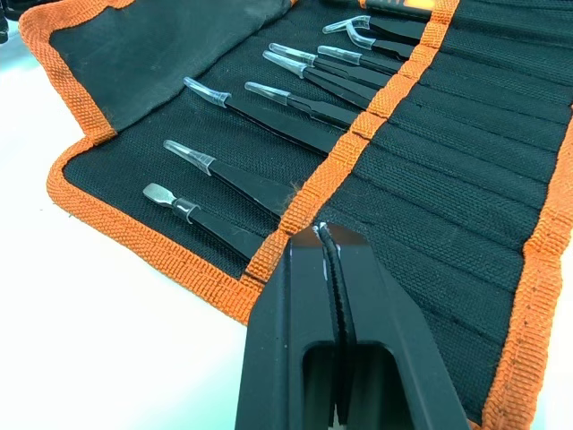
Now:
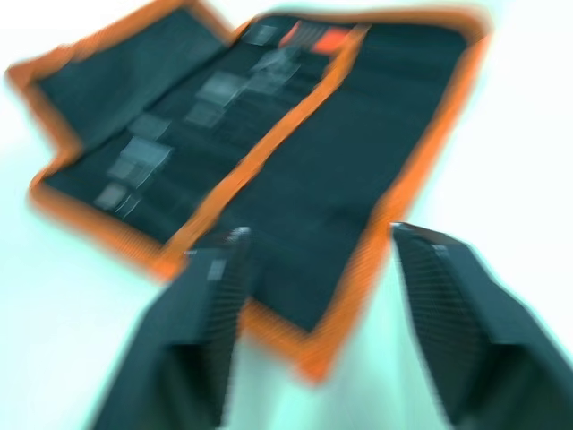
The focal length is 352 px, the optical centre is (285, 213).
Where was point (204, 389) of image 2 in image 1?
on the gripper
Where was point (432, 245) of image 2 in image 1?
on the gripper
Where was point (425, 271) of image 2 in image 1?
on the gripper
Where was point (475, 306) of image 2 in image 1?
on the gripper
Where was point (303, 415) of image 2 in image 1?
out of view
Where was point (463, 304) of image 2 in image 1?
on the gripper
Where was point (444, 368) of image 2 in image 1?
on the gripper
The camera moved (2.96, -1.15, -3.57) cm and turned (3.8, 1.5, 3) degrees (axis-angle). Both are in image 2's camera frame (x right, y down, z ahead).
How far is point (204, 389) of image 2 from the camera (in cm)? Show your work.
In image 1: it moves with the camera, so can't triangulate
Estimated depth ≈ 6.4 cm
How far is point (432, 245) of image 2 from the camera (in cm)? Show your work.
In image 1: it moves with the camera, so can't triangulate
Estimated depth ≈ 7.5 cm
